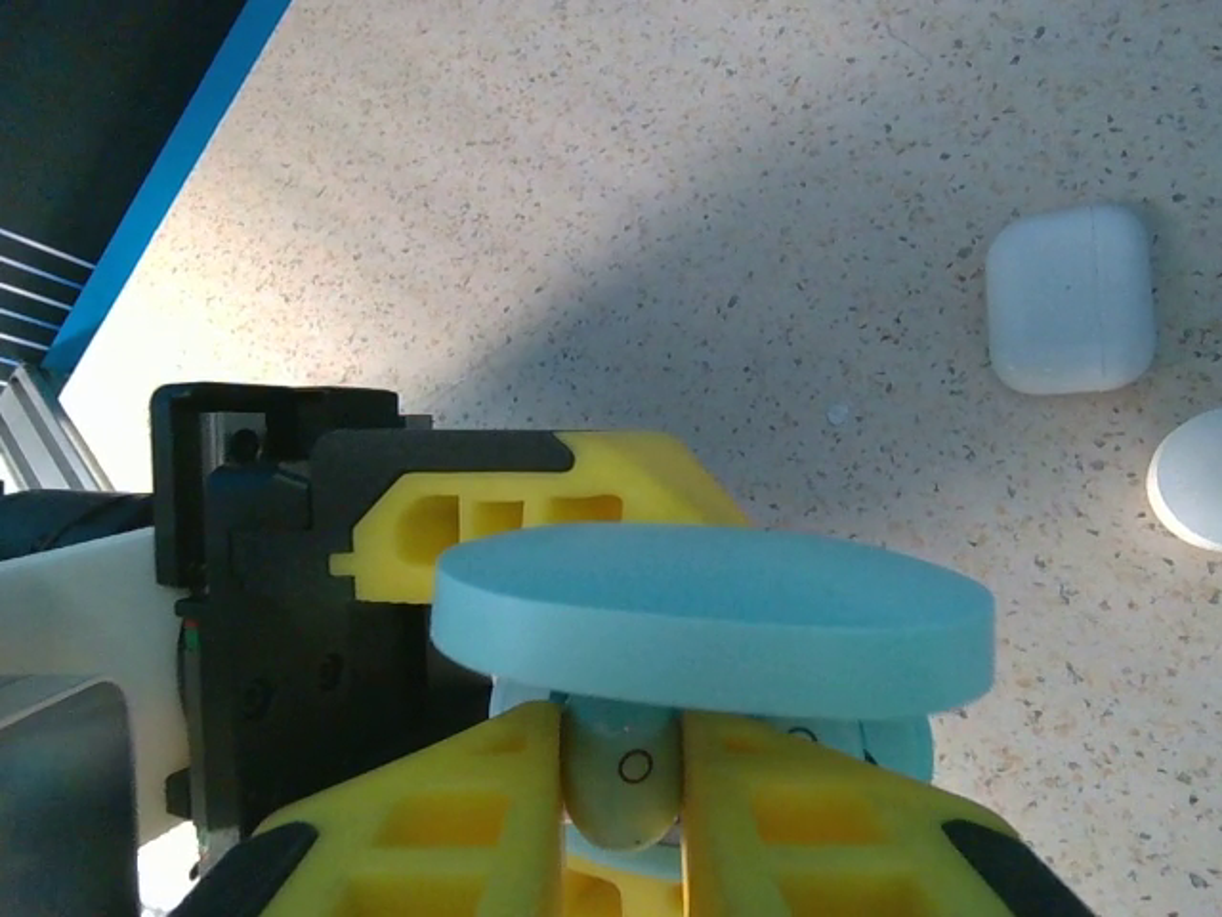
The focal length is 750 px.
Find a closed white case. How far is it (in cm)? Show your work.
Pixel: (1070, 295)
Edge pixels: (1063, 210), (1076, 392)
Size in the image = sqrt((1076 - 1063)^2 + (392 - 210)^2) = 182 px
Real size: about 5.8 cm
Depth = focal length * real size / size in the image = 750 * 5.8 / 182 = 23.9 cm
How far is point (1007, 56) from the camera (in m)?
0.27
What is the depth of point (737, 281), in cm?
30.1
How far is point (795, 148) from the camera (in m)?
0.30
